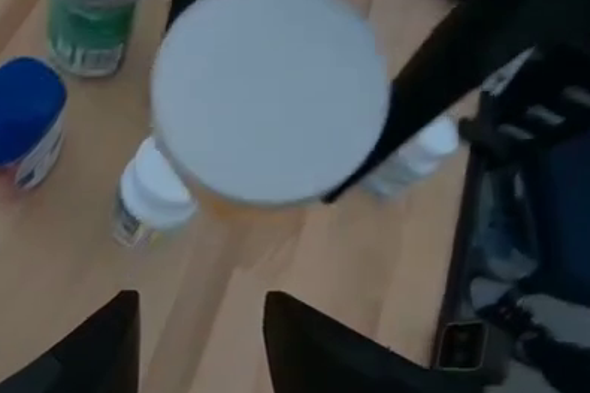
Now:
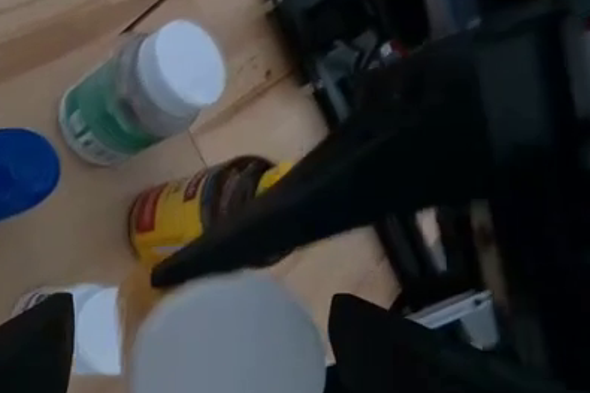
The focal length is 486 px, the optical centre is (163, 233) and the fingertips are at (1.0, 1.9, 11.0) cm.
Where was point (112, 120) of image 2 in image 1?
[81, 18]
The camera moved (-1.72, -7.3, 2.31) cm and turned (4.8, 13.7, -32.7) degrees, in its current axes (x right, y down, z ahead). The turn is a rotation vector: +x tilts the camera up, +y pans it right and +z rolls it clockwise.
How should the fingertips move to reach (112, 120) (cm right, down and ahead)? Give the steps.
Same point in image 1: (81, 18)
Lens distortion: small
Without the rotation = (81, 18) rotated by (-4.8, -13.7, 32.7) degrees = (89, 14)
Disparity in y = 14 - 120 = -106 px
Pixels from centre = 14 - 233 = -219 px
Depth = (focal length * move down - pixels from centre * move ahead) / disparity = (486 * (-7.3) - (-219) * 2.31) / (-106) = (-3547.8 - (-505.89)) / (-106) = -3041.91 / (-106) = 28.7 cm
Right of the camera = (x - centre x) * depth / focal length = (112 - 163) * 28.7 / 486 = -3.0 cm
Down from the camera = (y - centre y) * depth / focal length = (120 - 233) * 28.7 / 486 = -6.7 cm
From the fingertips = (right, down, depth) - fingertips = (-3.0, -6.7, 28.7) - (1.0, 1.9, 11.0) = (-4.0, -8.6, 17.7) cm
Would closing now pinch that exact spot? no
